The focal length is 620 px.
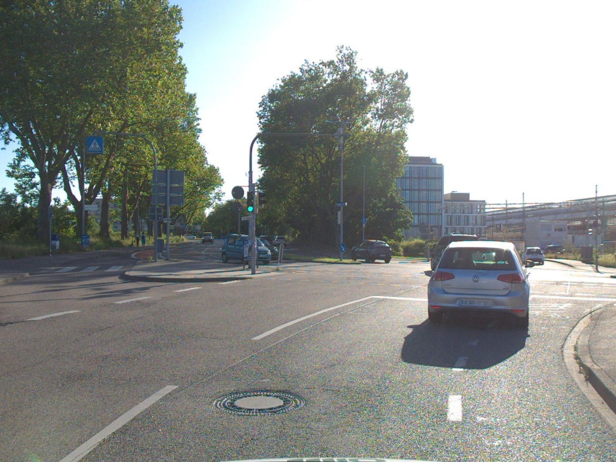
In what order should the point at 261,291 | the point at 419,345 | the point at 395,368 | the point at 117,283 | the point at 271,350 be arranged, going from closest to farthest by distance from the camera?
the point at 395,368
the point at 271,350
the point at 419,345
the point at 261,291
the point at 117,283

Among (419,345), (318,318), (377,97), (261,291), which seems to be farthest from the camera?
(377,97)

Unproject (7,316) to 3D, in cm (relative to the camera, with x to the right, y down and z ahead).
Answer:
(-562, 153, 1158)

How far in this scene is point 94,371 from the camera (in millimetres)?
6817

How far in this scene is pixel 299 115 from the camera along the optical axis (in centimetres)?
6355

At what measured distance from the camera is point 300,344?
8678 mm

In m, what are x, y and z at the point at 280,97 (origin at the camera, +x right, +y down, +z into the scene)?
(-2.79, -12.70, 61.77)

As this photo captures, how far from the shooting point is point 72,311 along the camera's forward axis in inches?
485

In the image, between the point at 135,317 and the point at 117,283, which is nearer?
the point at 135,317

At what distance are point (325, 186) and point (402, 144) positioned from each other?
9.79 metres

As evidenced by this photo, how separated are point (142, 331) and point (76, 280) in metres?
11.8

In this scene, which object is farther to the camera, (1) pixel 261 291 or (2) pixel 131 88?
(2) pixel 131 88

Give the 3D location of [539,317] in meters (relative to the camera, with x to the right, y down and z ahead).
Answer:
(4.44, 1.58, 11.98)

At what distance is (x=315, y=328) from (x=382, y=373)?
10.6ft

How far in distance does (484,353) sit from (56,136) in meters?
41.8

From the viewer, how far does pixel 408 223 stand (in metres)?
69.6

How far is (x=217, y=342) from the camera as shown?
8.81m

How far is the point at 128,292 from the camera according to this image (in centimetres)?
1649

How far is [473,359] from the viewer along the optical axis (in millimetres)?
7765

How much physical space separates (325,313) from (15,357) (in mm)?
5736

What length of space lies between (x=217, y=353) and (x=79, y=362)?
1.65 metres

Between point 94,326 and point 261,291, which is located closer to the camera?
point 94,326

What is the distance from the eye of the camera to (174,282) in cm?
1975
